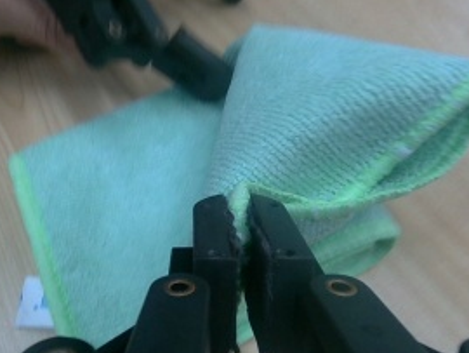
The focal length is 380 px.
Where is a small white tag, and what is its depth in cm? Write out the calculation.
Pixel: (33, 313)
Endpoints: (34, 328), (37, 276)
Span in pixels = sqrt((37 - 34)^2 + (328 - 276)^2) = 52 px
True span ≈ 2.1 cm
Distance from the camera = focal length * true span / span in pixels = 380 * 2.1 / 52 = 15.3 cm
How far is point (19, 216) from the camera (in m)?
0.176
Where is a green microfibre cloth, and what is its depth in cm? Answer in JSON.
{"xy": [348, 119], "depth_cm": 10.3}
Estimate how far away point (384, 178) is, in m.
0.112
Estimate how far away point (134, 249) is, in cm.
15.9
